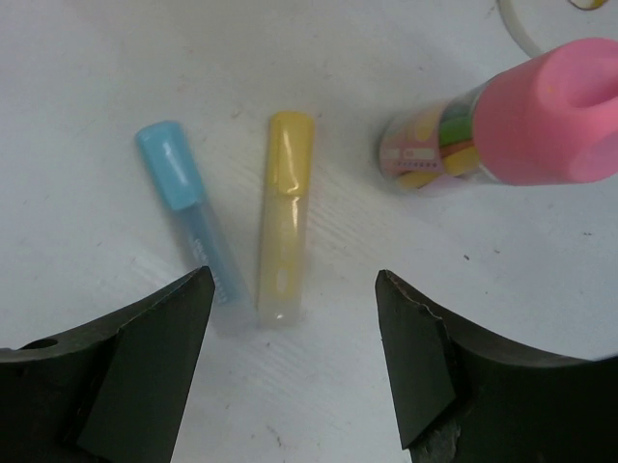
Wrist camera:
(1) If motion from the blue marker near (188, 217)'s position to the yellow marker near (282, 217)'s position continued one more equal step, would it end up to the left or right of the yellow marker near (282, 217)?
Solution: Right.
(2) Coming at the blue marker near (188, 217) from the same side as the yellow marker near (282, 217): is that the right or left in the camera image?
Solution: Right.
